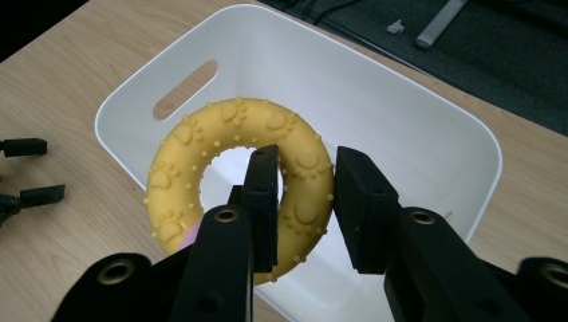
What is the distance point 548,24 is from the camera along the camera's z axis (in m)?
1.326

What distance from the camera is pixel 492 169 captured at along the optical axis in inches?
7.40

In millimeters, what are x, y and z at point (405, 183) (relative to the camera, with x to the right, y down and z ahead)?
(125, 23, 298)

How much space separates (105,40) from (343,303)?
50.7 cm

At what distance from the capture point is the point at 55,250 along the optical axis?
321mm

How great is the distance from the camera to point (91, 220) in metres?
0.334

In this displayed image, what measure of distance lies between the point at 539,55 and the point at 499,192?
1359 mm

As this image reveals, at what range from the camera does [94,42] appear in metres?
0.459

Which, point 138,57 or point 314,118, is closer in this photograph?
point 314,118

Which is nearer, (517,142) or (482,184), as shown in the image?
(482,184)

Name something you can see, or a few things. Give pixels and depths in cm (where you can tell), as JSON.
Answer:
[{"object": "open white bin", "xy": [429, 120], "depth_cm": 22.6}, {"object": "ring toy", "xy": [235, 180]}]

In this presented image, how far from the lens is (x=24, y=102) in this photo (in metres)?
0.414

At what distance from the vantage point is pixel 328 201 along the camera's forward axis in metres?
0.101

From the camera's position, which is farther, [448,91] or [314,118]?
[448,91]

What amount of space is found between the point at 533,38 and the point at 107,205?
174.3cm

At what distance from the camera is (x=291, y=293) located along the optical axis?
0.953 feet

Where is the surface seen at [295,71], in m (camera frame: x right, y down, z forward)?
(0.012, -0.090, 0.294)

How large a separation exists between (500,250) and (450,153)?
6.05 inches
